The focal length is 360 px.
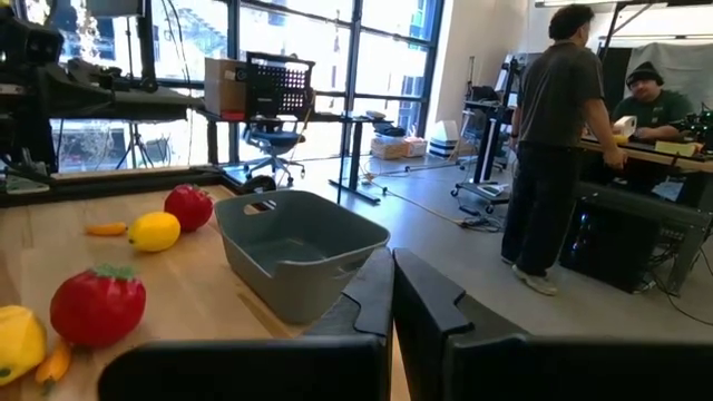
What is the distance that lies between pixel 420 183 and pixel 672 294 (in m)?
2.58

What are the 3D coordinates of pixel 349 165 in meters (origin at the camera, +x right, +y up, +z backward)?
(-0.161, 0.429, -4.419)

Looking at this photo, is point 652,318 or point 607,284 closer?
point 652,318

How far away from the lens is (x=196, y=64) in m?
3.29

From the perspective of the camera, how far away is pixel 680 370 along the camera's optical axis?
0.115ft

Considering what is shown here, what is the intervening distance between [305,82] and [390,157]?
9.713ft

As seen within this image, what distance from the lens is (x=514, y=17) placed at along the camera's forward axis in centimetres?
557.9

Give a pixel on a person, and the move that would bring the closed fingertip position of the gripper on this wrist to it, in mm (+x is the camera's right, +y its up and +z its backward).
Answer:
(553, 133), offset (991, 374, -1781)

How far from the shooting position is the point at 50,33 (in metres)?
0.48

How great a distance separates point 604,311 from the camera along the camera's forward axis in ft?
7.06

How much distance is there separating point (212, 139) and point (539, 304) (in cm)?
250.1

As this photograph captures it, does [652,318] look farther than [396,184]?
No

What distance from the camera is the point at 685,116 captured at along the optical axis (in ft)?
8.00

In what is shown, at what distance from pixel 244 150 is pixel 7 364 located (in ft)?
12.56

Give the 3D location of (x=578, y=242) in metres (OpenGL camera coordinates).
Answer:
(1.544, -0.297, -2.566)

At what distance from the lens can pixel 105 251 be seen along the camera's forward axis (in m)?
0.46

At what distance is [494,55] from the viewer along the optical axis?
5672mm

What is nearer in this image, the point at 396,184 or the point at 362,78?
the point at 396,184
